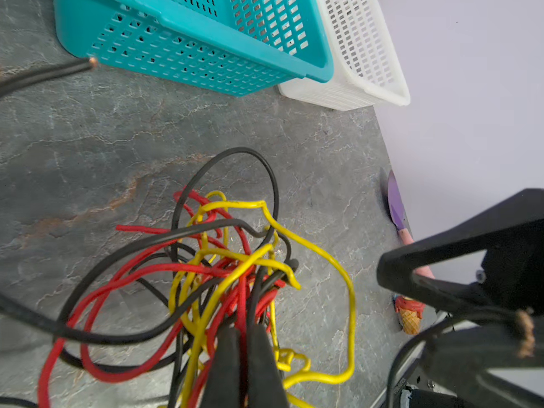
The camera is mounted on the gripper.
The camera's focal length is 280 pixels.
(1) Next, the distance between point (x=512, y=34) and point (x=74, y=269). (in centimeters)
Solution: 79.2
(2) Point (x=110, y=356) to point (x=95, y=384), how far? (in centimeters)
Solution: 1.6
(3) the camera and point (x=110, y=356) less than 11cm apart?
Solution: no
